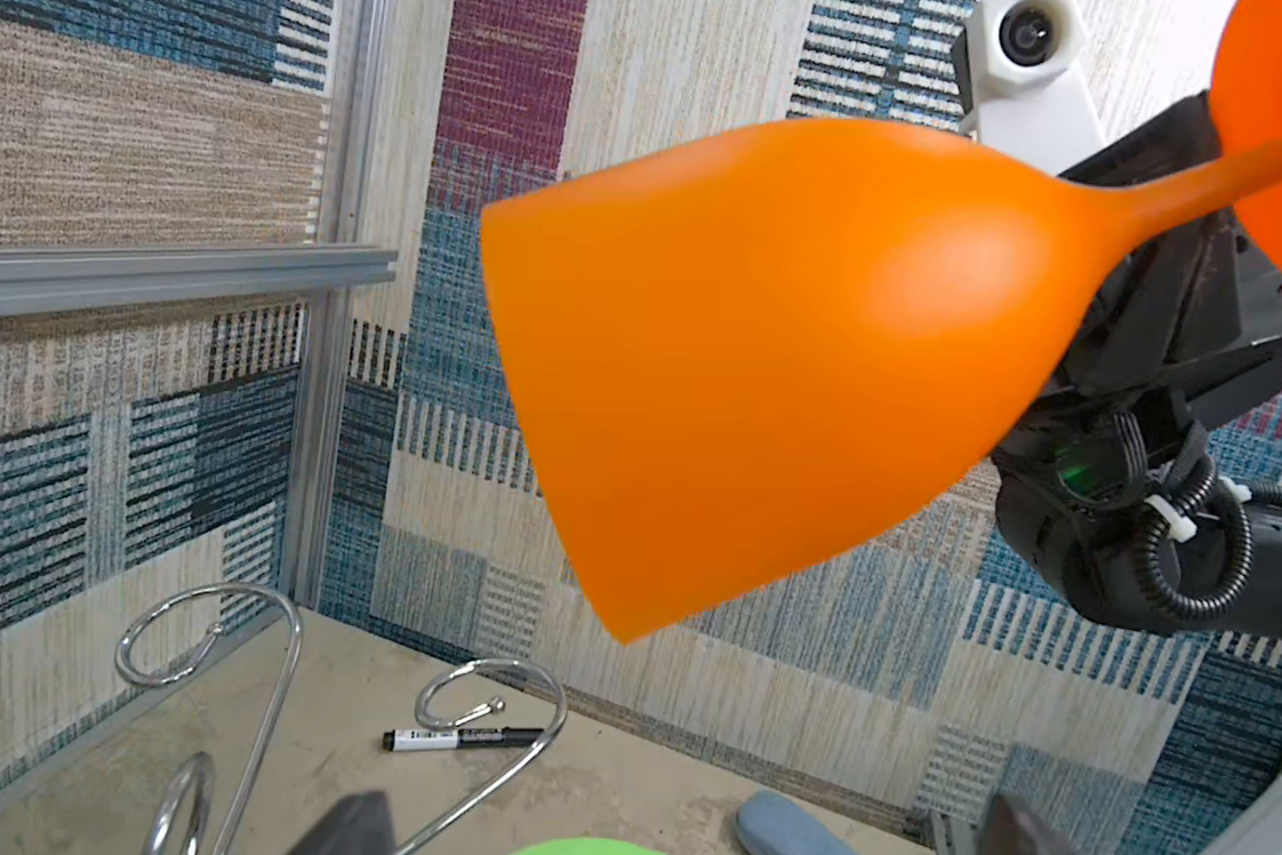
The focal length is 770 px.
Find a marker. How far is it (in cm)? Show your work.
Location: (405, 741)
Endpoints: (383, 741), (540, 735)
Size in the image = √((540 − 383)² + (741 − 735)²) = 157 px
Physical size ≈ 13.9 cm
Depth = focal length × physical size ÷ size in the image = 770 × 13.9 ÷ 157 = 68.2 cm
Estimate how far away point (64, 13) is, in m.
0.473
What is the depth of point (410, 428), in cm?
82.0
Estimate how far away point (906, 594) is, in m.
0.748
